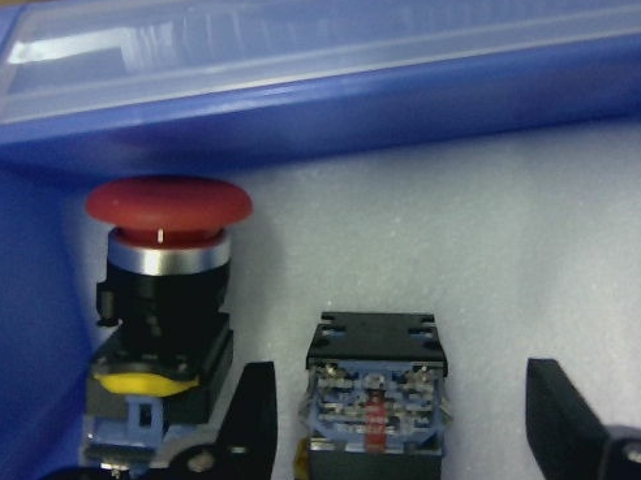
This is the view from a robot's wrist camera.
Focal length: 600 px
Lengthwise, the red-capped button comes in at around 3.8 cm.
